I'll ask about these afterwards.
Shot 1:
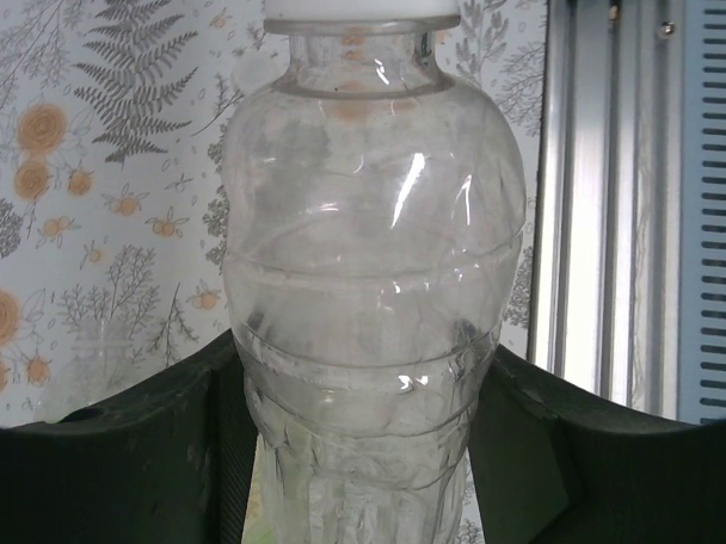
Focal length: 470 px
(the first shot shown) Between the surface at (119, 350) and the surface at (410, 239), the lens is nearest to the surface at (410, 239).
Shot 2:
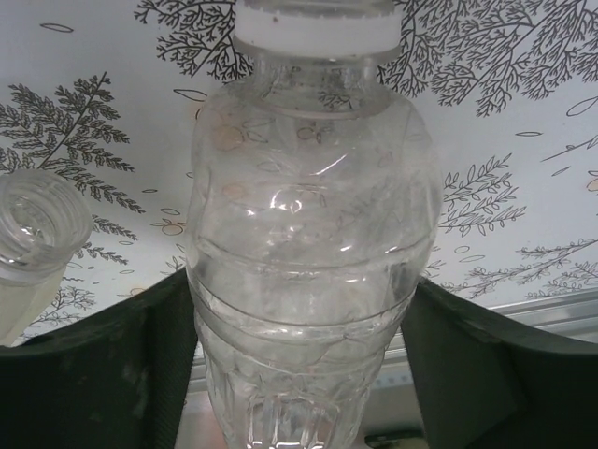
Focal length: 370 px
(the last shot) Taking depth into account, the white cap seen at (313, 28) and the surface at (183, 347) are 10.1 cm apart.
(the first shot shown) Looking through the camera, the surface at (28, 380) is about 32.7 cm away.
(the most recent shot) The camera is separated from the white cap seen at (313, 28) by 7.5 cm.
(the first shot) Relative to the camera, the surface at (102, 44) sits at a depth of 35.8 cm.
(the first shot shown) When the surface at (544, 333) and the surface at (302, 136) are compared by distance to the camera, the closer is the surface at (302, 136).
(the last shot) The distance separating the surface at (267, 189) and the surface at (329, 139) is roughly 2.0 cm.
